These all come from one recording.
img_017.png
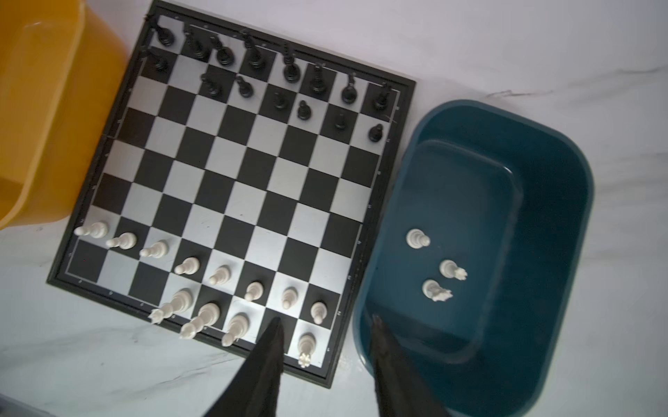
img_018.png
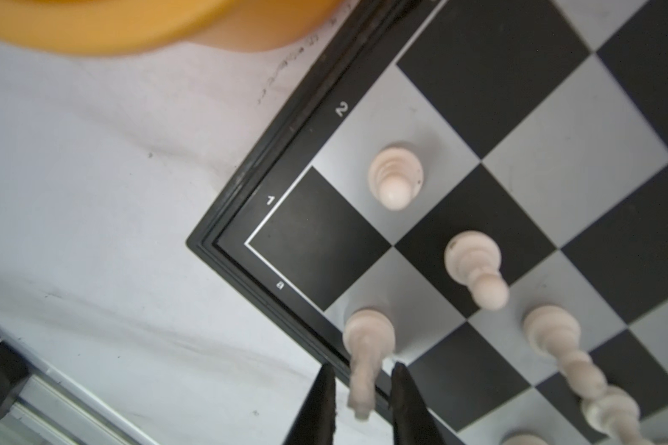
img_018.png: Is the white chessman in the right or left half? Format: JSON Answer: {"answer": "right"}
